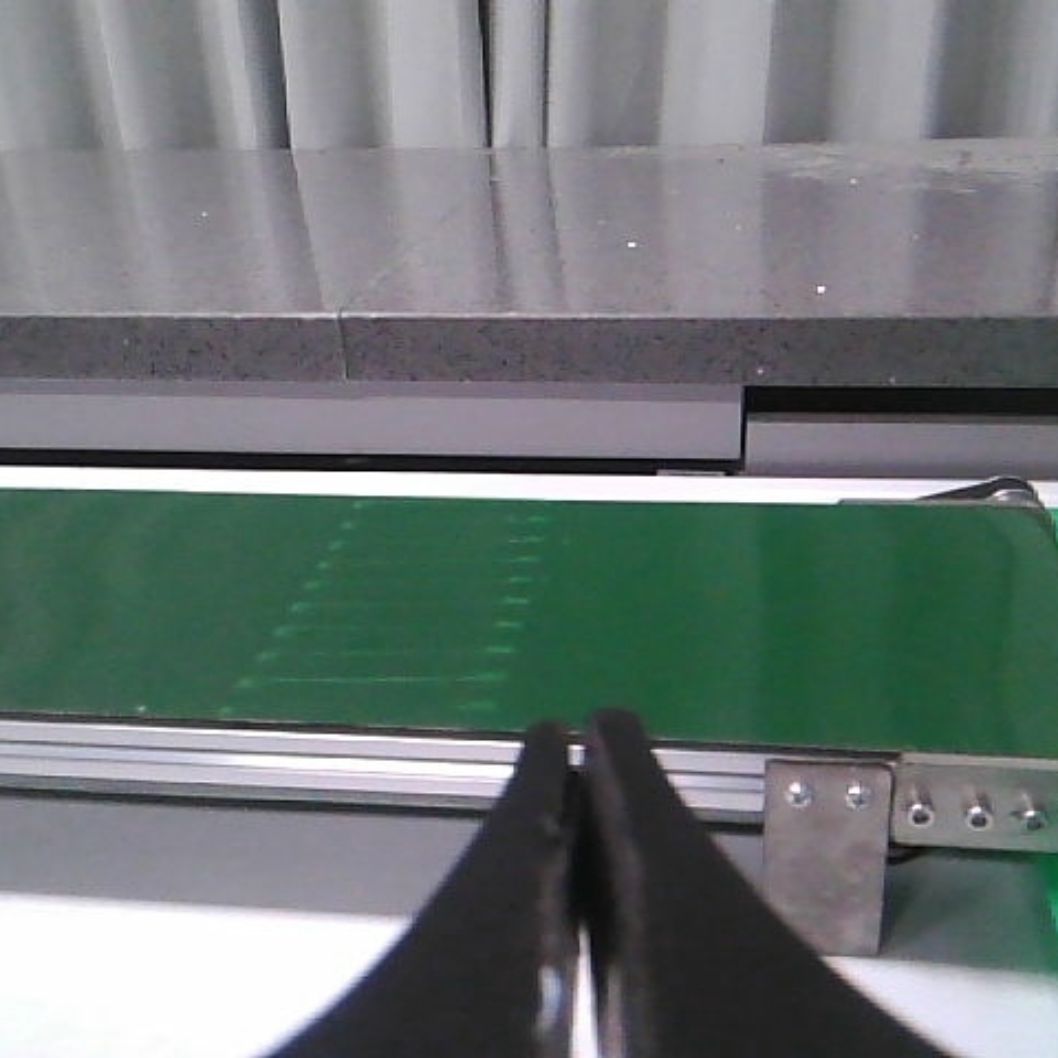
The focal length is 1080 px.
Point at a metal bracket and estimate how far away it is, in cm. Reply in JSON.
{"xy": [832, 847], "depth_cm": 29.5}
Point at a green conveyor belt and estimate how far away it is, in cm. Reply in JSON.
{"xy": [536, 598], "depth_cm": 36.7}
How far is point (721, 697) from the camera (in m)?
0.31
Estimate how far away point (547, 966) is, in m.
0.07
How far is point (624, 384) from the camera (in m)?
0.58
